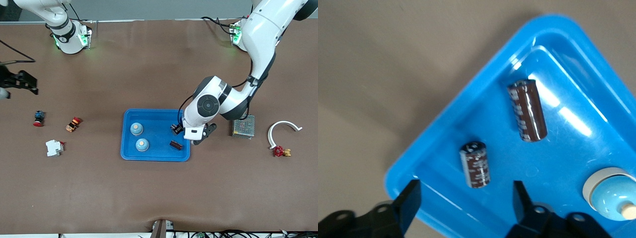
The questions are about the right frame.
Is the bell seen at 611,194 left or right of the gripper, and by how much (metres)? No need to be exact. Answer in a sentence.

Compared with the fingertips, the bell seen at 611,194 sits off to the side by 0.17 m to the right.

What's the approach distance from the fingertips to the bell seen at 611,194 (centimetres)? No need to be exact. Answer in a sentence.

Along the gripper's pointing direction, the bell seen at 611,194 lies ahead of the fingertips by 6 cm.

